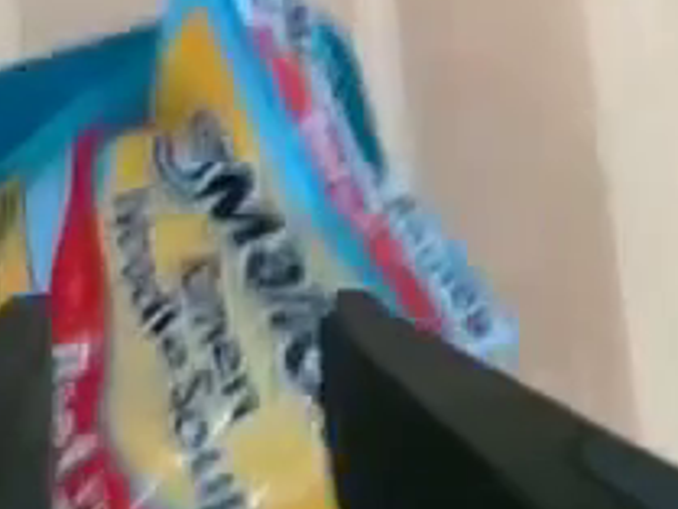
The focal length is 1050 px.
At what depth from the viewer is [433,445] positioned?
0.274ft

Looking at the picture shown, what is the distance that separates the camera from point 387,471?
0.09 metres

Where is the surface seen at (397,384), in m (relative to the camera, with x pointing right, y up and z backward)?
(0.004, -0.010, -0.089)

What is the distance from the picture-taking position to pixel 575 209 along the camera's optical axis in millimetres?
282

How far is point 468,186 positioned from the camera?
0.902 feet

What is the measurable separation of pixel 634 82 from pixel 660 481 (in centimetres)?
22.2

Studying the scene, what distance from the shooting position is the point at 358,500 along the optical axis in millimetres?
98

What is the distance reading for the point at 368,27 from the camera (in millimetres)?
267

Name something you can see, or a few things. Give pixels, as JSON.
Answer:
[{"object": "blue noodle packet", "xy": [251, 325]}]

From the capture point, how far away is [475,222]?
276 millimetres

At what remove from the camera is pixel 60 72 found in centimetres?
24.7

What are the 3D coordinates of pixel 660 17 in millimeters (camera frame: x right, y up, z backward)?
(79, 60, -286)
